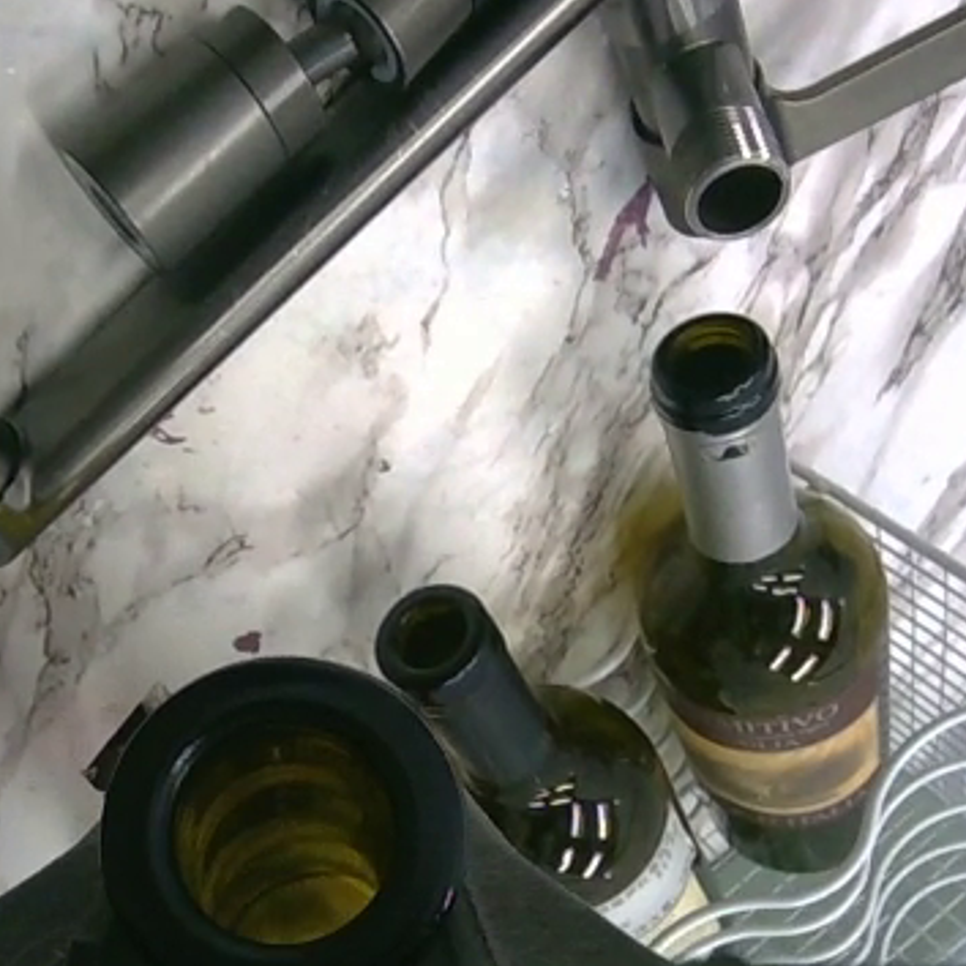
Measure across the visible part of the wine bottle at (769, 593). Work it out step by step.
Physical span ≈ 7.1 cm
Endpoints: (639, 593), (885, 593)
Span in the image = 885 - 639 = 246 px
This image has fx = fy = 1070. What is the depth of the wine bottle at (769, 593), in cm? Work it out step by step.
Distance from the camera = focal length · physical span / span in the image = 1070 · 7.1 / 246 = 30.9 cm
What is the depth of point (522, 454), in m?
0.307
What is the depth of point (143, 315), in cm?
20.6
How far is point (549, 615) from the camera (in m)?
0.365
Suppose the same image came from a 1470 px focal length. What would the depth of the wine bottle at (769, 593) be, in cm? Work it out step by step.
Distance from the camera = focal length · physical span / span in the image = 1470 · 7.1 / 246 = 42.4 cm
